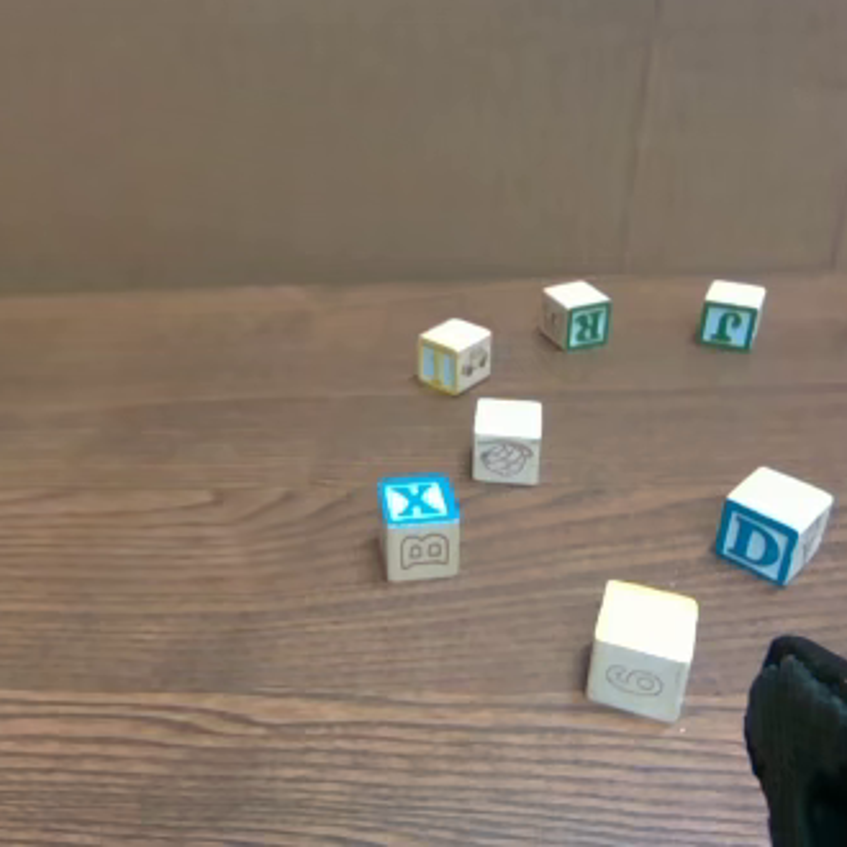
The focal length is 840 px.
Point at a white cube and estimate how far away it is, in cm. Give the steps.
Position in the image: (506, 432)
Edges: (506, 401), (506, 483)
Size in the image = 483 - 401 = 82 px
Real size ≈ 3.8 cm
Distance from the camera = focal length × real size / size in the image = 840 × 3.8 / 82 = 38.9 cm
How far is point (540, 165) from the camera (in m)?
0.568
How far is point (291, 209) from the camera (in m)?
0.604
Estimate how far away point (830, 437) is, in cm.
40.9
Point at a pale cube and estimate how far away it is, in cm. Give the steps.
Position in the image: (650, 617)
Edges: (629, 710), (656, 590)
Size in the image = √((656 - 629)² + (710 - 590)²) = 123 px
Real size ≈ 4.1 cm
Distance from the camera = focal length × real size / size in the image = 840 × 4.1 / 123 = 28.0 cm
